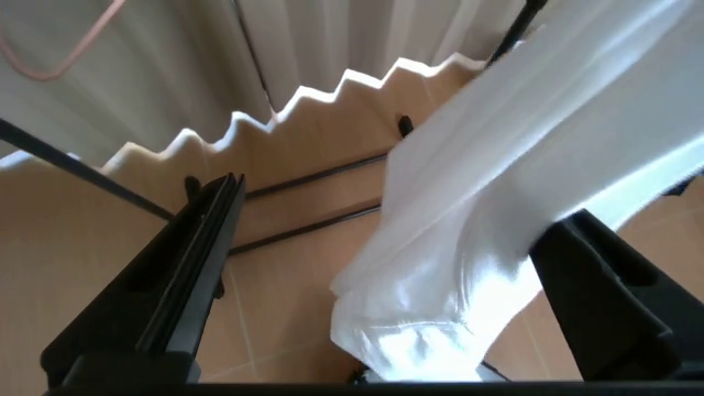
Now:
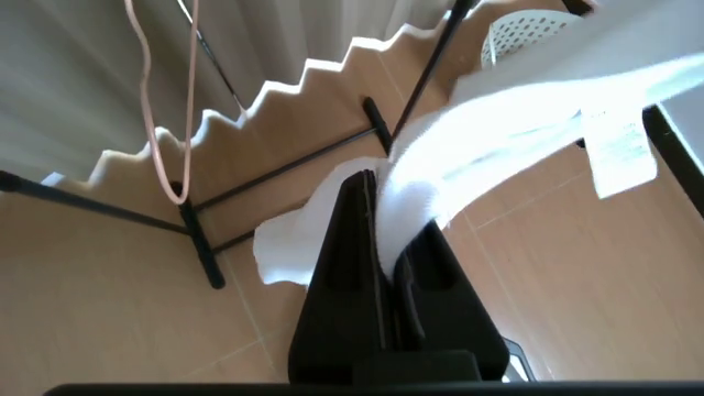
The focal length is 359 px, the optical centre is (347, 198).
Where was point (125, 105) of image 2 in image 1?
[154, 88]
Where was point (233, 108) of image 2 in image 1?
[265, 111]
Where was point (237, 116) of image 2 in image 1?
[267, 120]
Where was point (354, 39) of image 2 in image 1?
[400, 59]
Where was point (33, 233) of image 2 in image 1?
[41, 211]
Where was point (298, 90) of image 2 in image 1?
[333, 100]
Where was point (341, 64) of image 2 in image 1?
[381, 81]
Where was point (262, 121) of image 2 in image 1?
[292, 128]
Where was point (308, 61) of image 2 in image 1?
[347, 71]
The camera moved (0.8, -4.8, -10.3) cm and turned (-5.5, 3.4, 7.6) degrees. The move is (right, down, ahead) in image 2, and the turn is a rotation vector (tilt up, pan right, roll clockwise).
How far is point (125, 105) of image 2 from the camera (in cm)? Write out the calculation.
Match in image 1: (154, 88)
Lens distortion: small
Corrected for the turn = (154, 88) rotated by (5.5, -3.4, -7.6) degrees = (102, 75)
Shift in y = 75 - 105 = -30 px
Pixels from centre = 75 - 198 = -123 px
Depth = (focal length * move down - pixels from centre * move ahead) / shift = (359 * (-4.8) - (-123) * (-10.3)) / (-30) = (-1723.2 - 1266.9) / (-30) = -2990.1 / (-30) = 99.7 cm
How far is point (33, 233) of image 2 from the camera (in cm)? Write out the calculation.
Match in image 1: (41, 211)
Lens distortion: small
Corrected for the turn = (41, 211) rotated by (5.5, -3.4, -7.6) degrees = (6, 220)
Shift in x = 6 - 33 = -27 px
Pixels from centre = 6 - 347 = -341 px
Depth = (focal length * move right - pixels from centre * move ahead) / shift = (359 * 0.8 - (-341) * (-10.3)) / (-27) = (287.2 - 3512.3) / (-27) = -3225.1 / (-27) = 119.4 cm
